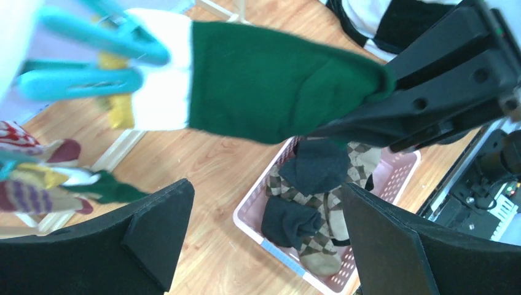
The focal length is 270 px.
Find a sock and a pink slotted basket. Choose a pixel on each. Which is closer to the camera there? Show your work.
Sock: pixel (254, 84), depth: about 17.0 cm
Pink slotted basket: pixel (393, 172), depth: about 52.3 cm
Depths: 17.0 < 52.3
Closer to the camera: sock
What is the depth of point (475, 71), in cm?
14.5
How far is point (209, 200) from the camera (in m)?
0.516
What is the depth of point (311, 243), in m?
0.465
